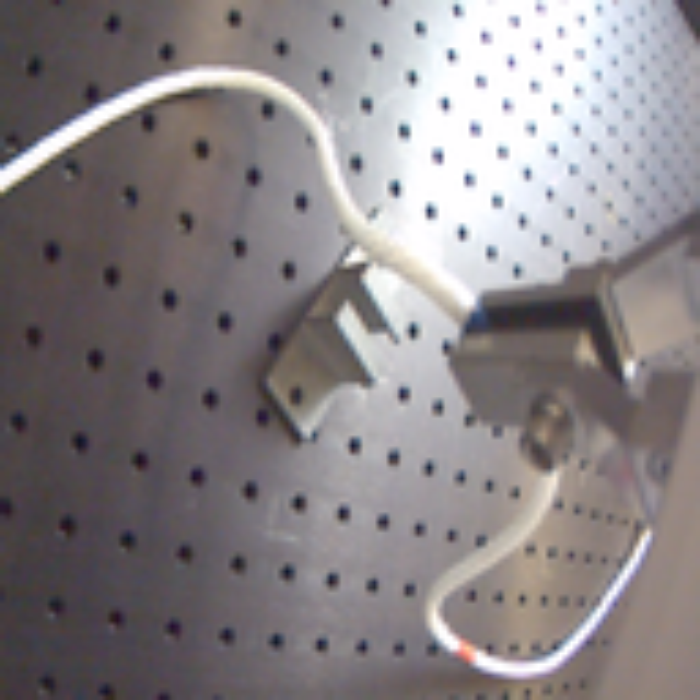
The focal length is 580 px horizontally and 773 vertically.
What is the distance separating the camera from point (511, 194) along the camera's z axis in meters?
0.327

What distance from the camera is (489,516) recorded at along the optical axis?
1.037 ft

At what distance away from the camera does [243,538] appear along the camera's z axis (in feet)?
0.755

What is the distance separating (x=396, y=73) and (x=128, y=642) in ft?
0.762

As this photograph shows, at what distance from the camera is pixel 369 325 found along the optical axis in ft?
0.836

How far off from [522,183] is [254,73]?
182 millimetres

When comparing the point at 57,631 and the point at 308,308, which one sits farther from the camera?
the point at 308,308

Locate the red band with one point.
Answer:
(467, 653)

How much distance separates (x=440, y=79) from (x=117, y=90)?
0.560 ft

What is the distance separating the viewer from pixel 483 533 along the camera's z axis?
0.313 metres

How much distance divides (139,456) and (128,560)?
0.102ft

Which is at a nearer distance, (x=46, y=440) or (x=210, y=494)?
(x=46, y=440)

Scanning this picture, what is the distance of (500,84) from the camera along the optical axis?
0.324 meters

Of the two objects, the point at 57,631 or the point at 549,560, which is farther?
the point at 549,560

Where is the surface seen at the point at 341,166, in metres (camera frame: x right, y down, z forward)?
(-0.006, -0.064, 0.258)

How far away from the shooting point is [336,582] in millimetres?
259

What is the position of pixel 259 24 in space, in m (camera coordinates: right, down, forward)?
(-0.042, -0.108, 0.234)

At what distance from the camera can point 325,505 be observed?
0.253m
